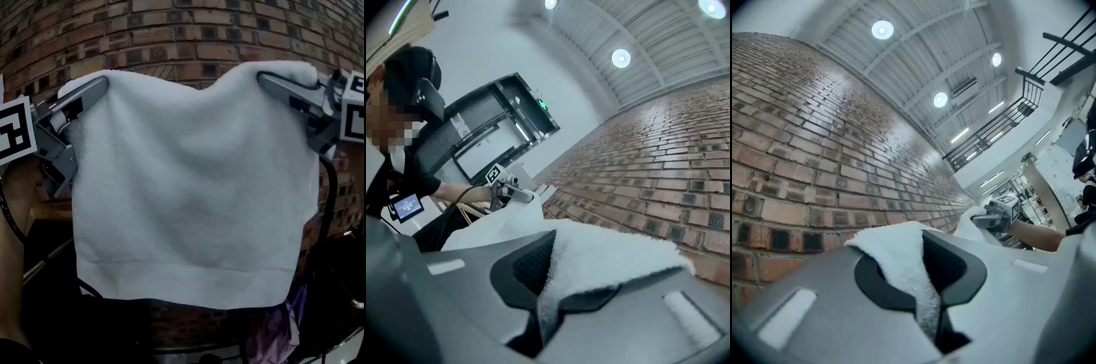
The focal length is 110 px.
Input: Quick one: depth of the point at <539, 149>? (in centimetres)
Output: 220
Input: For this image, determine the depth of the point at <499, 143>. (in centimetres)
Output: 371
Input: Say how far the point at <501, 116> is from the point at <479, 102>. (in centimetres)
Output: 65
Input: Report the point-to-point distance between the point at <539, 149> and the point at <631, 97>. (in centimetres)
Output: 304
Input: Let me know the depth of the point at <635, 91>. (in centimetres)
Output: 179
Input: what depth is the point at <501, 116> at
(in centimetres)
Output: 208
Input: Find the depth of the point at <631, 97>. (in centimetres)
Output: 200
Input: Estimate the camera's range to the point at <479, 102>. (in centimetres)
Output: 187
